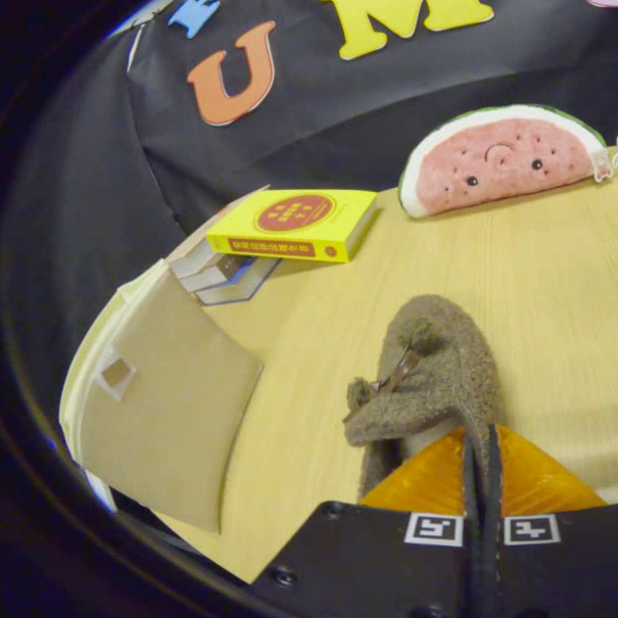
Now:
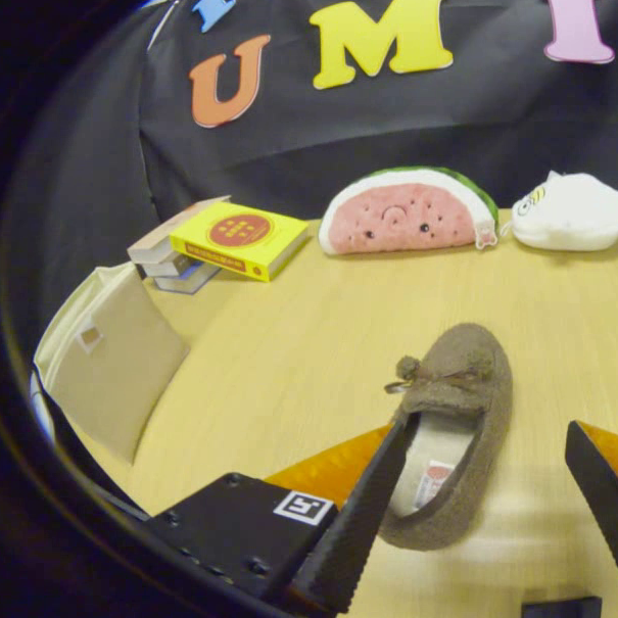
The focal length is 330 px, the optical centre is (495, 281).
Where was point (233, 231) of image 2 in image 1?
[287, 214]
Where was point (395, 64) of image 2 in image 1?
[431, 23]
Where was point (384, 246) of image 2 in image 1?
[489, 193]
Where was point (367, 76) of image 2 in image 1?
[401, 38]
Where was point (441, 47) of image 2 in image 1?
[478, 2]
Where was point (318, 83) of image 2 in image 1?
[345, 54]
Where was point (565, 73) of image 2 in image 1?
[611, 18]
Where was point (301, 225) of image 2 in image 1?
[369, 196]
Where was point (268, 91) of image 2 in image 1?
[286, 74]
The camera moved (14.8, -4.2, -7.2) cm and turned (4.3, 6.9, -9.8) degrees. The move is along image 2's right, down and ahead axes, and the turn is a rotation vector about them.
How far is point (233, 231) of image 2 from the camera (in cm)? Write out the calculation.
Same point in image 1: (287, 214)
Lens distortion: too large to triangulate
Depth: about 49.0 cm
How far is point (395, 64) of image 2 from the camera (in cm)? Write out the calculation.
Same point in image 1: (431, 23)
Lens distortion: too large to triangulate
Depth: about 59.2 cm
